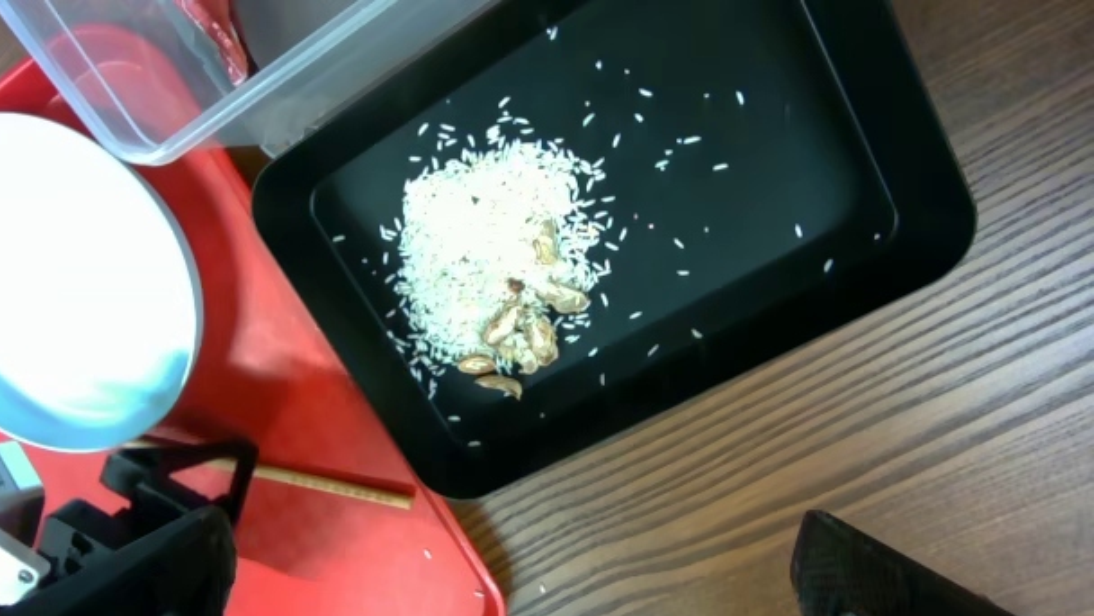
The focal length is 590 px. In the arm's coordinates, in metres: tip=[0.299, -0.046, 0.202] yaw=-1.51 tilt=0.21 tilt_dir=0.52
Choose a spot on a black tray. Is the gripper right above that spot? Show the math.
Black tray: at (832, 144)
Spot straight below the gripper: (554, 297)
Error right in the picture ≈ 0.125 m
Error up in the picture ≈ 0.074 m
Picture right, in the arm's axes = (cos(yaw), sin(yaw)) = (cos(-1.51), sin(-1.51)) = (0.061, -0.998)
Picture up, in the arm's axes = (-sin(yaw), cos(yaw)) = (0.998, 0.061)
Move = error right × picture right + error up × picture up = 0.125 × (0.061, -0.998) + 0.074 × (0.998, 0.061) = (0.081, -0.120) m
Target = tip + move = (0.299, -0.046) + (0.081, -0.120) = (0.380, -0.166) m
Length of the move = √(0.081² + (-0.120)²) = 0.145 m
Lined up (within 0.02 m)? 0.145 ≥ 0.02, so no
